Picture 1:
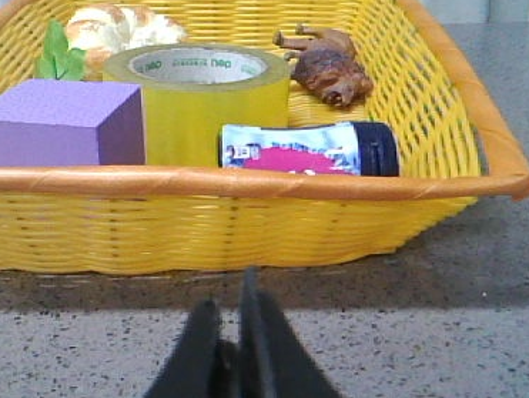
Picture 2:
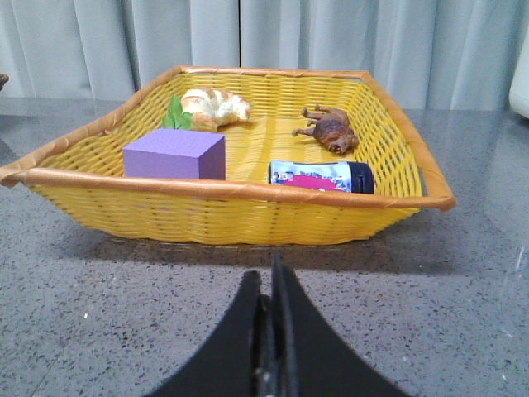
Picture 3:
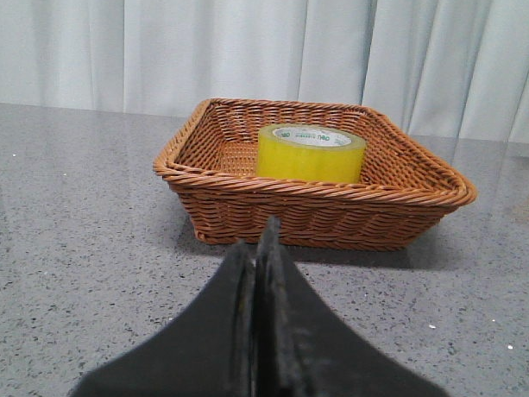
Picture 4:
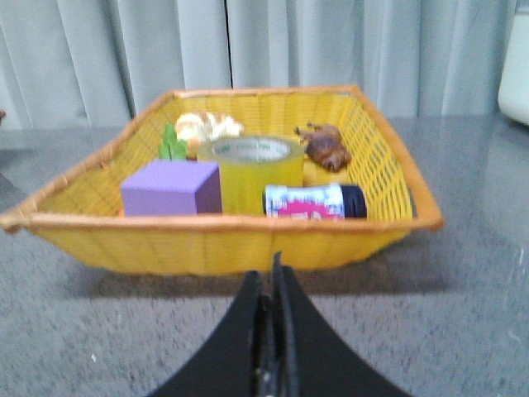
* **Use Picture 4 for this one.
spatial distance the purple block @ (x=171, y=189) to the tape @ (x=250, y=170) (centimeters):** 9
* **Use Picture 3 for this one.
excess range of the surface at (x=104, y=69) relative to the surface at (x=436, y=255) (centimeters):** 39
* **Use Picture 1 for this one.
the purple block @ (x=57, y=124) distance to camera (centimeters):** 29
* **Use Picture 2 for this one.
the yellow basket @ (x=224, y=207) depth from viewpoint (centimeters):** 26
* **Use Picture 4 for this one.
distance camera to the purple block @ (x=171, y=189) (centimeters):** 30
